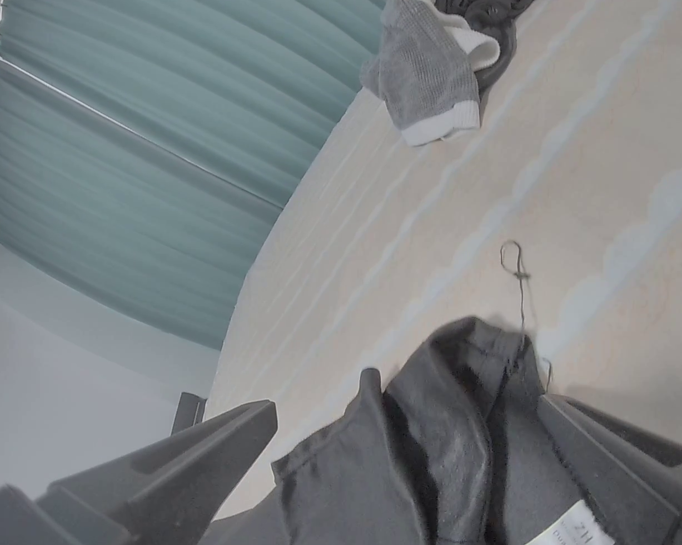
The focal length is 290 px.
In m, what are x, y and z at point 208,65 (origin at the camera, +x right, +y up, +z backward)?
(-0.708, 1.003, -1.212)

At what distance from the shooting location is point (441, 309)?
16.2 cm

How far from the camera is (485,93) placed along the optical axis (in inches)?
8.17

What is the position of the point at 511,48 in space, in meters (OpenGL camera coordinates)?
(0.148, 0.209, -0.190)

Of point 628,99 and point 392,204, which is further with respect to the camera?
point 392,204

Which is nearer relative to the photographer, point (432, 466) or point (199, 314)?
point (432, 466)

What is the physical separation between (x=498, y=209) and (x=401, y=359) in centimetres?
11.1

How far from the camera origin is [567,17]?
13.7cm

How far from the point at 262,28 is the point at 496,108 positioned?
146.5 cm

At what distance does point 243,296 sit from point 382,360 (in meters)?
1.191

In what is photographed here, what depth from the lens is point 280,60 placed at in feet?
3.982

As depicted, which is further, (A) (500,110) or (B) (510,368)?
(A) (500,110)

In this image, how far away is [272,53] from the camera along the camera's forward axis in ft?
3.902

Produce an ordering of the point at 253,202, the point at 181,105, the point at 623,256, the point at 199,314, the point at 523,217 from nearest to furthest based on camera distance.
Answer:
the point at 623,256
the point at 523,217
the point at 181,105
the point at 253,202
the point at 199,314

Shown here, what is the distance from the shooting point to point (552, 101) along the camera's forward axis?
0.134 metres

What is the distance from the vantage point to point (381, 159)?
1.222ft

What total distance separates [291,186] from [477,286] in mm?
1638

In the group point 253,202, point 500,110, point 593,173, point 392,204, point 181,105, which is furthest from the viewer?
point 253,202

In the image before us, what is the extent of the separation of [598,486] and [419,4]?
12.42 inches

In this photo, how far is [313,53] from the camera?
1.193 m

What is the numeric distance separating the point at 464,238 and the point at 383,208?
0.464ft

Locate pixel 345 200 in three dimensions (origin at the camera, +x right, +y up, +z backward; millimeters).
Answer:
(5, 111, -442)

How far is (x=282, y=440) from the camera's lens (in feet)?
0.985
